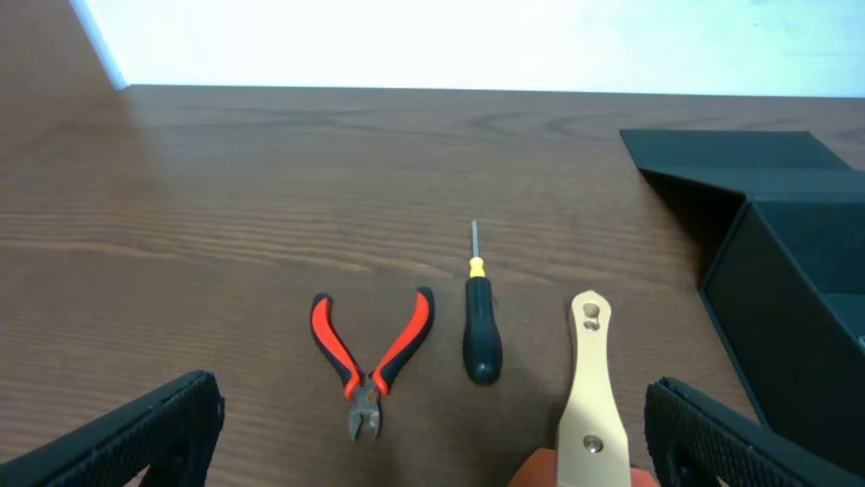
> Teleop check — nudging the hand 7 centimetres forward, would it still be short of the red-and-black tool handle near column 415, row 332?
Yep
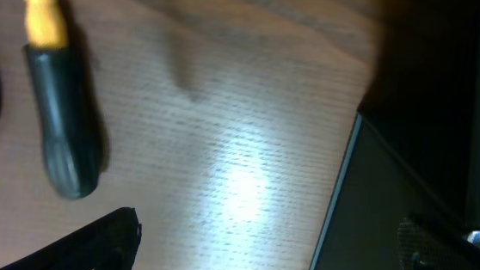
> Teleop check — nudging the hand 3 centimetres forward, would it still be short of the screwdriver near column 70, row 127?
Yep
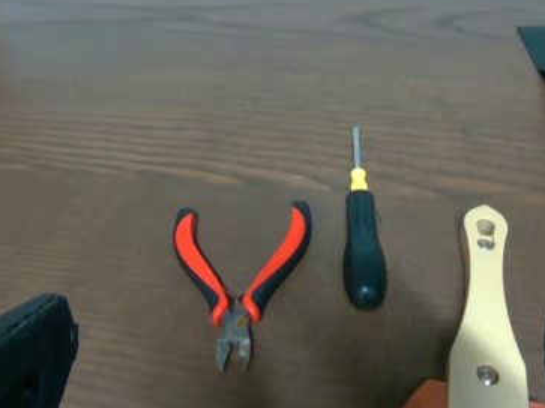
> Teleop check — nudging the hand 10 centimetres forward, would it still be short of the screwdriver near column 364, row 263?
Yep
